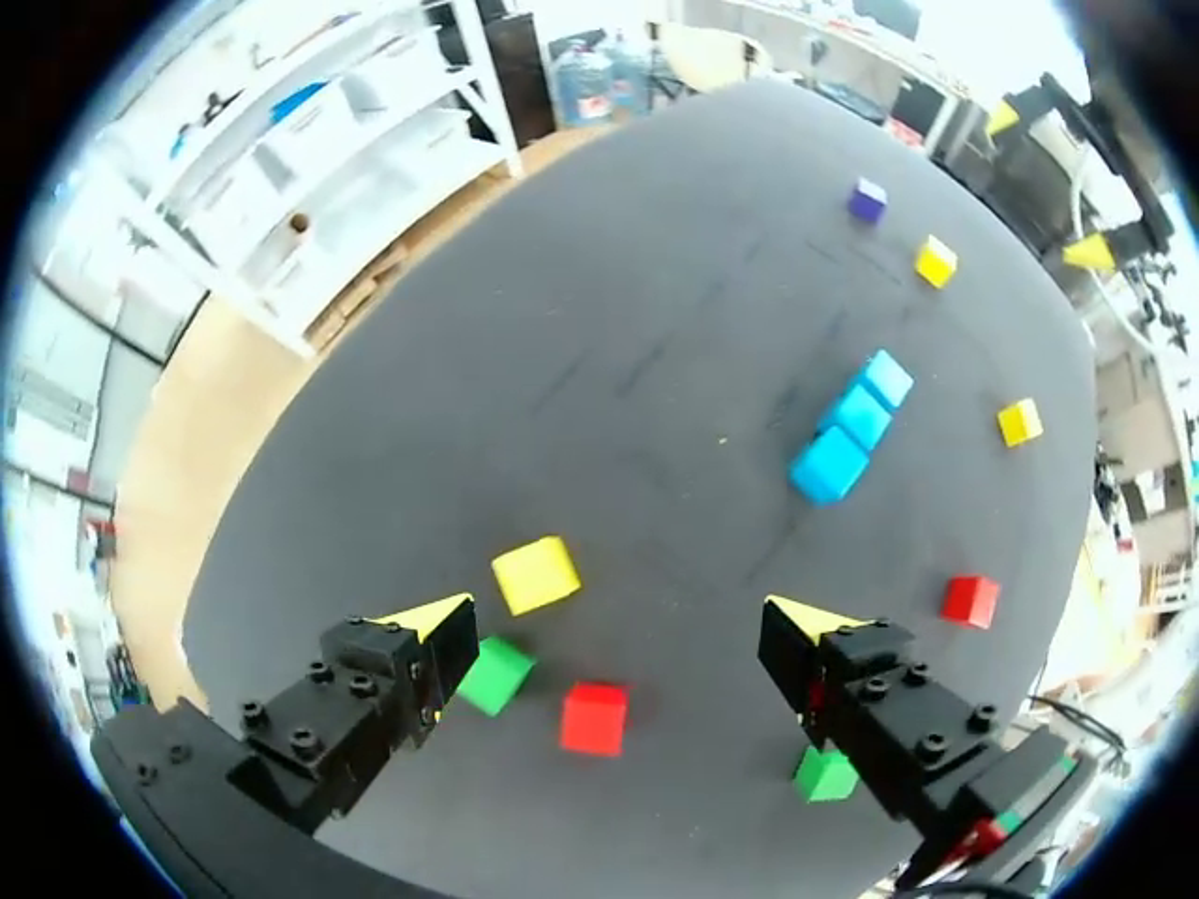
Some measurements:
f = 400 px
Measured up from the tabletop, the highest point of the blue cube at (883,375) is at 2.9 cm.
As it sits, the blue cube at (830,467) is 2.9 cm tall.
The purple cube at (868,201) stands 3.1 cm high.
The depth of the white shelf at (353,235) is 103.2 cm.
